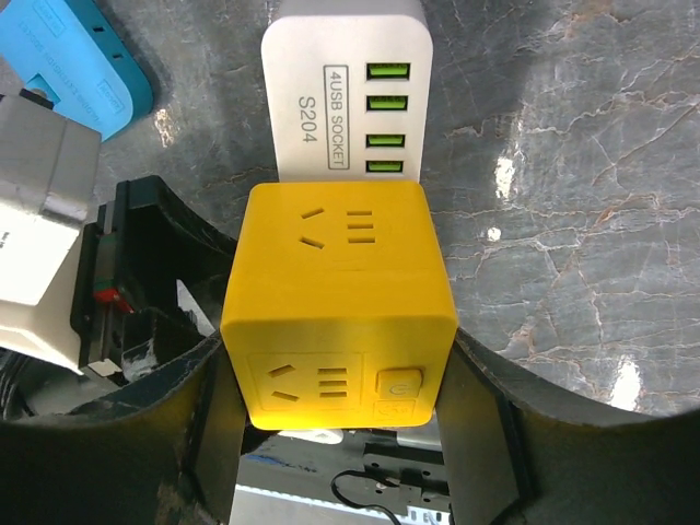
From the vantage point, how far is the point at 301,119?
0.439 feet

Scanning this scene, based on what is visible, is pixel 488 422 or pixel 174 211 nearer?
pixel 488 422

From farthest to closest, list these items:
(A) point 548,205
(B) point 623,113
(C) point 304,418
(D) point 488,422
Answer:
1. (A) point 548,205
2. (B) point 623,113
3. (C) point 304,418
4. (D) point 488,422

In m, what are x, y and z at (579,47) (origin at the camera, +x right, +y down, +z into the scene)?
(0.087, -0.082, 0.160)

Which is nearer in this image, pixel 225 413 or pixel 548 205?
pixel 225 413

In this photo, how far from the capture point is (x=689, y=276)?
0.657ft

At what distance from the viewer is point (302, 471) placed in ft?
1.26

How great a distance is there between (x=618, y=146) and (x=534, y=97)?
1.61 inches

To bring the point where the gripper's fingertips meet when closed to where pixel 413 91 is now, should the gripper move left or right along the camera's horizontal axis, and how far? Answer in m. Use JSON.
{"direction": "right", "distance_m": 0.021}

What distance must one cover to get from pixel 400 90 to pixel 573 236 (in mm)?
126

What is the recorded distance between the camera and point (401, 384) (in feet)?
0.39

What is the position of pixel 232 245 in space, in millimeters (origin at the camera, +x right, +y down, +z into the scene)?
(-57, -9, 210)

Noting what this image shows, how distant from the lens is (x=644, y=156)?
0.577 feet

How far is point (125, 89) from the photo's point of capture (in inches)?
7.75

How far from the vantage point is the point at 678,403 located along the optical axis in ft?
0.80

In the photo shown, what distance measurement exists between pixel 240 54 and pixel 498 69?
112 mm

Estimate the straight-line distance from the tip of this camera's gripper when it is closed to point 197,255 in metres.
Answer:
0.08

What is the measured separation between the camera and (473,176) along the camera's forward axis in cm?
19.8

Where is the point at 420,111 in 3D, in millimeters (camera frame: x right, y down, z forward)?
(22, -47, 130)

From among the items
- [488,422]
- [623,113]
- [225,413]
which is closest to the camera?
[488,422]

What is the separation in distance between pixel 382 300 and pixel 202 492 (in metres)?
0.06

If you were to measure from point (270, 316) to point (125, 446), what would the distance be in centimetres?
4.8

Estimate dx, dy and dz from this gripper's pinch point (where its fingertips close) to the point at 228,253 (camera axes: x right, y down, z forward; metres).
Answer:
(-0.054, -0.026, 0.051)

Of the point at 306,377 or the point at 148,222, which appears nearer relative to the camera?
the point at 306,377

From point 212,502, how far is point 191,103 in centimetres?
18.1

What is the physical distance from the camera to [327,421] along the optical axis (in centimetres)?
13.1

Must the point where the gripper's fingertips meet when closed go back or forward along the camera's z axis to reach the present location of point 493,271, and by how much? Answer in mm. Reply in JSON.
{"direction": "forward", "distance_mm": 75}
